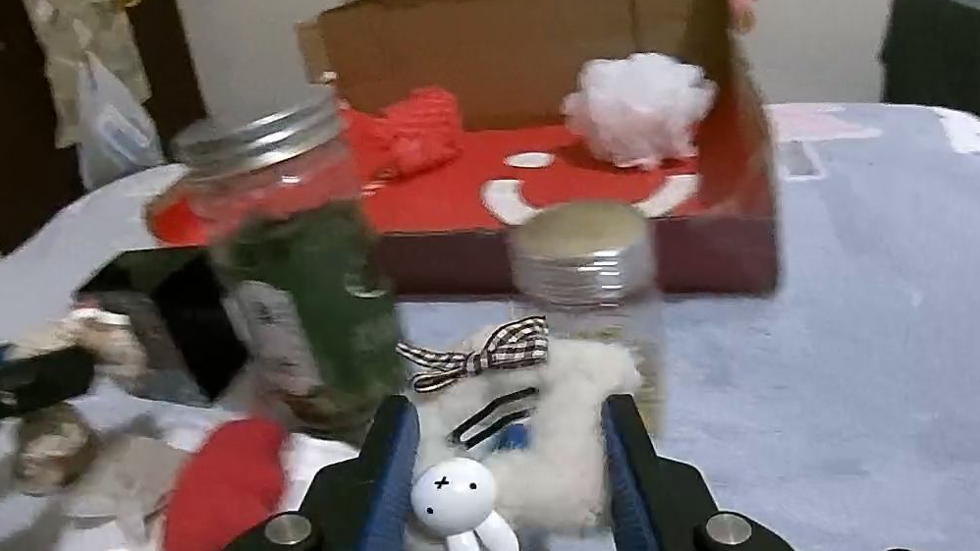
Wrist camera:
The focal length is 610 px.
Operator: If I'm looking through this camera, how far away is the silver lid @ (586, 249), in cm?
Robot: approx. 16.1 centimetres
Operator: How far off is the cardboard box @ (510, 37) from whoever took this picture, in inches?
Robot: approx. 18.7 inches
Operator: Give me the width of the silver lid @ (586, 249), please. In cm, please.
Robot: approx. 4.0 centimetres
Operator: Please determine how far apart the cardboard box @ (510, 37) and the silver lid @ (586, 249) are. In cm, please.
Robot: approx. 36.2 centimetres
